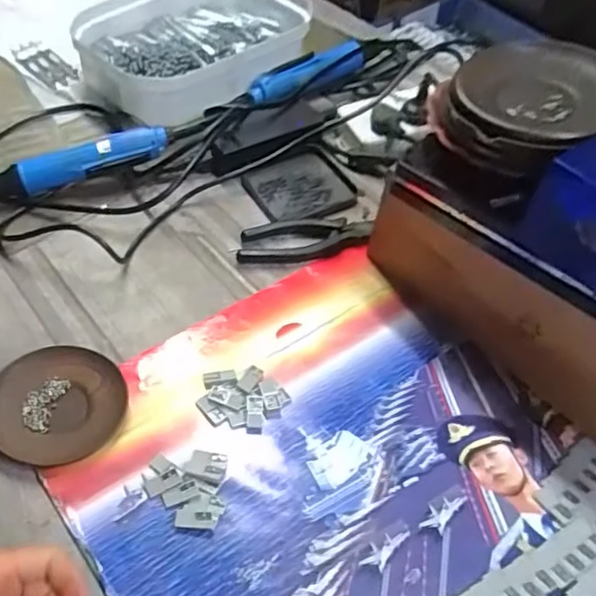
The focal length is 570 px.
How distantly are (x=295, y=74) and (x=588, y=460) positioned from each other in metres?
0.543

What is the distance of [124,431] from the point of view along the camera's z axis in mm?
439

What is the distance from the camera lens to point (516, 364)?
1.752 ft

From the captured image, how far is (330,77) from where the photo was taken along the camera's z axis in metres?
0.792

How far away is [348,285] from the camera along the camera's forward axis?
0.584 meters

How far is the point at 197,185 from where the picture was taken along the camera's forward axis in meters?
0.659

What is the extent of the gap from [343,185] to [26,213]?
0.352m

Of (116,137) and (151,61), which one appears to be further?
(151,61)

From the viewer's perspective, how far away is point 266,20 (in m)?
0.852

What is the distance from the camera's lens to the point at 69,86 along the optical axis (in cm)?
78.8

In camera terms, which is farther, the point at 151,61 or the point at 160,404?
the point at 151,61

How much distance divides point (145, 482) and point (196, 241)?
0.281 meters

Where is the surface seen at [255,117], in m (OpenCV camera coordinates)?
(-0.055, -0.198, 0.696)

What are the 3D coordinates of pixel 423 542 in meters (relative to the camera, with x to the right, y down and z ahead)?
(0.091, 0.181, 0.415)

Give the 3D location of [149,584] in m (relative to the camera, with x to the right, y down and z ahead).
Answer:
(-0.102, 0.200, 0.360)

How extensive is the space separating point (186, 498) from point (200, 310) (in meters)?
0.193

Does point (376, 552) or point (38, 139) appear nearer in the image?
point (376, 552)

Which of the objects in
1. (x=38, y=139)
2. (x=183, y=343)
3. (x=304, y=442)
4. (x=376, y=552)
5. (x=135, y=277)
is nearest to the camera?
(x=376, y=552)

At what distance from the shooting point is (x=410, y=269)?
0.586 m

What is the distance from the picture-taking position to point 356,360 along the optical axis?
523mm

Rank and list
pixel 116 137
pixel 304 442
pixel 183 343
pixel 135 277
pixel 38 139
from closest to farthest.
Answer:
1. pixel 304 442
2. pixel 183 343
3. pixel 135 277
4. pixel 116 137
5. pixel 38 139

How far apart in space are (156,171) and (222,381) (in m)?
0.282

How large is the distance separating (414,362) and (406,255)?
111mm
